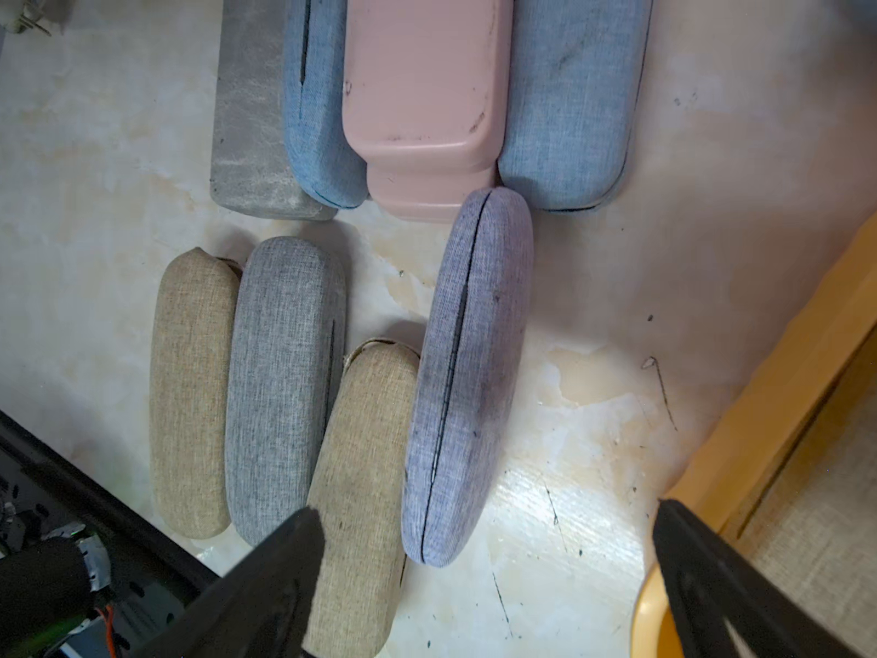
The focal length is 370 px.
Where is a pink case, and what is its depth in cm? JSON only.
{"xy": [427, 51], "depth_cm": 15.3}
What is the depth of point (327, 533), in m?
0.189
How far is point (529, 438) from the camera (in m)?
0.200
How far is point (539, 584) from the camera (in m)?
0.198
